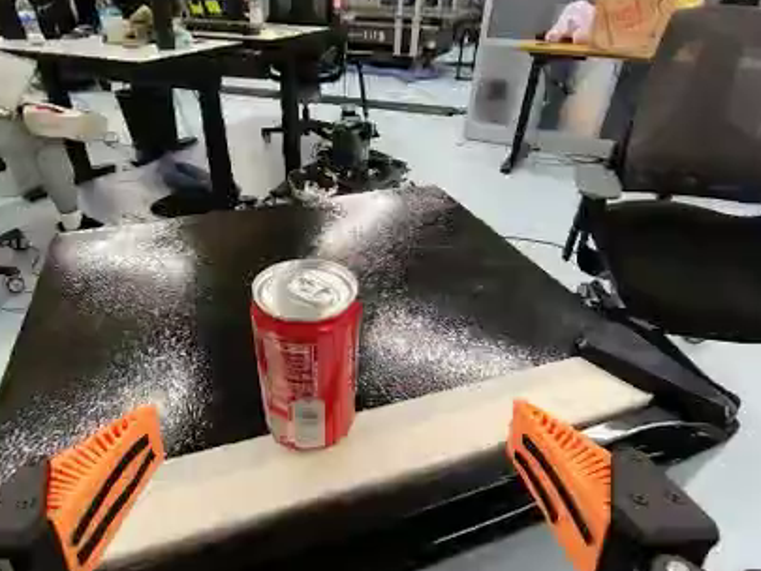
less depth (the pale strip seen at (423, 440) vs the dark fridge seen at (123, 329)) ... the pale strip
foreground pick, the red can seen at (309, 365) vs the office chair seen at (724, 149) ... the red can
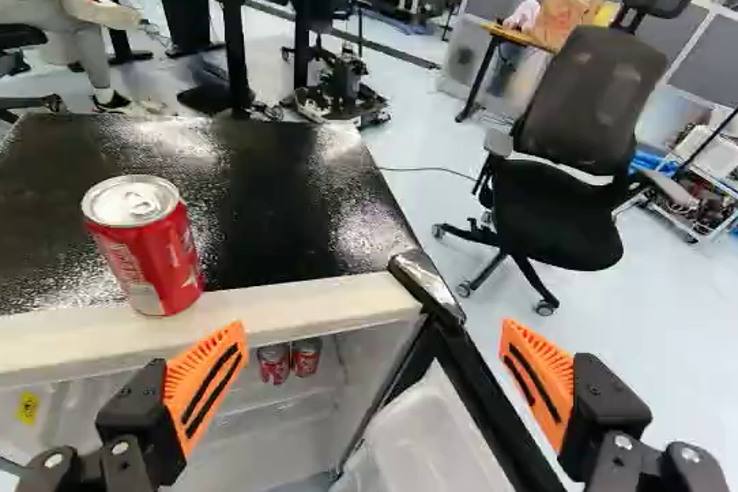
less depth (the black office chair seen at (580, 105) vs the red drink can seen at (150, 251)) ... the red drink can
